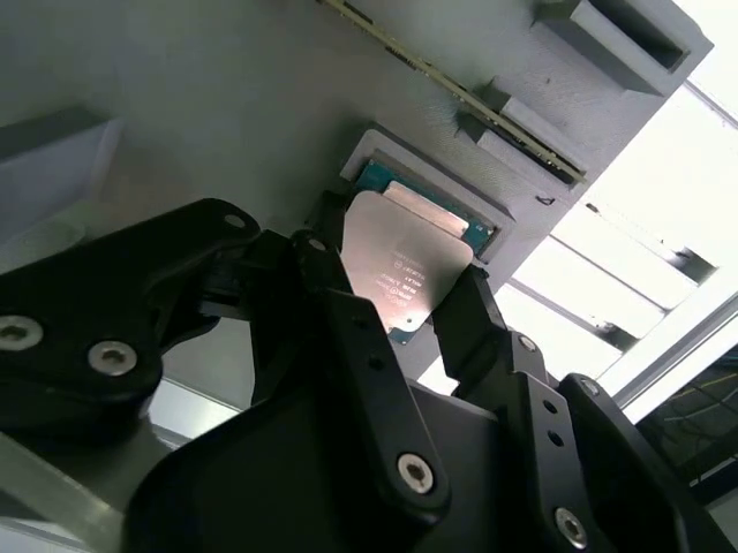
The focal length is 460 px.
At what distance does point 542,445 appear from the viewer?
8.0cm

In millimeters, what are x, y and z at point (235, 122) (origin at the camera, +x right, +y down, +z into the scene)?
(-42, -48, 145)

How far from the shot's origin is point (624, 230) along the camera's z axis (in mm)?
169

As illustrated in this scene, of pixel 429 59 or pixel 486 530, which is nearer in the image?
pixel 486 530

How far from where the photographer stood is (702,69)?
14.2 cm

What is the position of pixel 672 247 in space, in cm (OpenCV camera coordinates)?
(11.6, -1.0, 17.2)

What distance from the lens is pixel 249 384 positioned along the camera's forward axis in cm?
19.8

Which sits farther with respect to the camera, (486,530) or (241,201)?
(241,201)

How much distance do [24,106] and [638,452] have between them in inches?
7.67

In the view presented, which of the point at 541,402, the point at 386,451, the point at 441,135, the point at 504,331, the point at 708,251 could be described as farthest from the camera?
the point at 708,251

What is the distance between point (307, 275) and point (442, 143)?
0.245 ft

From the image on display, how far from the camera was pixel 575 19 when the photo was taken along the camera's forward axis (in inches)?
4.27

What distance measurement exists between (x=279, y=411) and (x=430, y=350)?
0.12 meters

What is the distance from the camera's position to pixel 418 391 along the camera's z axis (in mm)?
87

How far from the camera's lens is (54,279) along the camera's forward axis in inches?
2.72

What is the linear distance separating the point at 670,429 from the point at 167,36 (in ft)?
5.31

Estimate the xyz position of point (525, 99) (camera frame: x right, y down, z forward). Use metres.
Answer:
(0.049, -0.054, 0.140)

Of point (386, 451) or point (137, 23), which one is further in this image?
point (137, 23)

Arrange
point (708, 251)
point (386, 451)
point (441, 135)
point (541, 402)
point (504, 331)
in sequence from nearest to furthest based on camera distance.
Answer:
point (386, 451), point (541, 402), point (504, 331), point (441, 135), point (708, 251)

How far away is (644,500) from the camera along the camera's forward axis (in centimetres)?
8.6

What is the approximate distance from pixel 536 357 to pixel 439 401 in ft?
0.14

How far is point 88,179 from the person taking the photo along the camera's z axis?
0.15 m

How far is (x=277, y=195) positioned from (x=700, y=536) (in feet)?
0.46
